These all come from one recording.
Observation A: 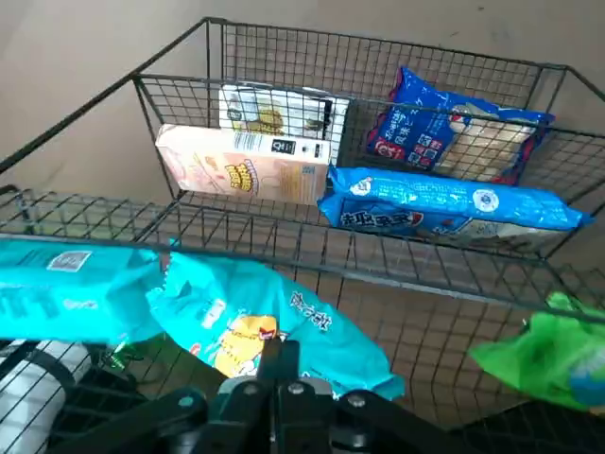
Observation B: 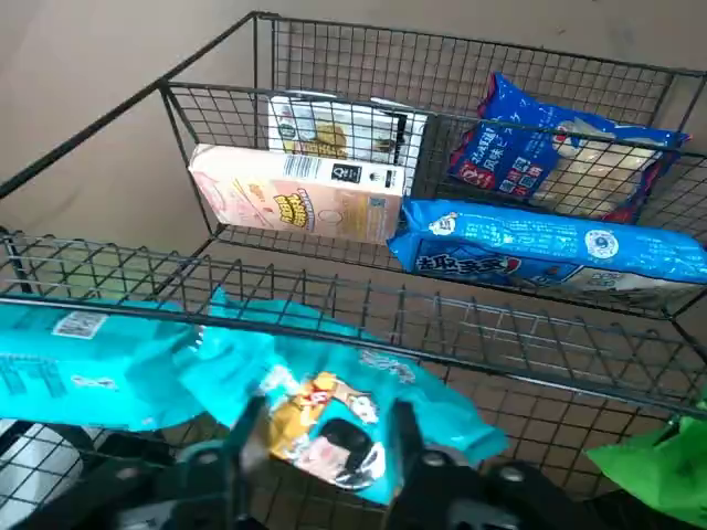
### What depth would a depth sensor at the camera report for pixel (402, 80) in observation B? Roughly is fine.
Pixel (402, 80) in observation B sits about 444 mm away.

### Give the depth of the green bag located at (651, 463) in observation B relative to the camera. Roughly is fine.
Close to 149 mm.

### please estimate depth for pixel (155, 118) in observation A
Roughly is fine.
Looks like 526 mm.

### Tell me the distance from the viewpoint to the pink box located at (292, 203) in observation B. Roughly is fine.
324 mm from the camera.

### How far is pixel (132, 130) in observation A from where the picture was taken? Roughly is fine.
Roughly 540 mm from the viewpoint.

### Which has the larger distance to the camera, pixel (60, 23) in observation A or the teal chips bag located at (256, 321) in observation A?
Pixel (60, 23) in observation A is farther.

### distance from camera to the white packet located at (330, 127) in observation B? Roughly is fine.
That's 422 mm.

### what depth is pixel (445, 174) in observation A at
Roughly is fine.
It's about 467 mm away.

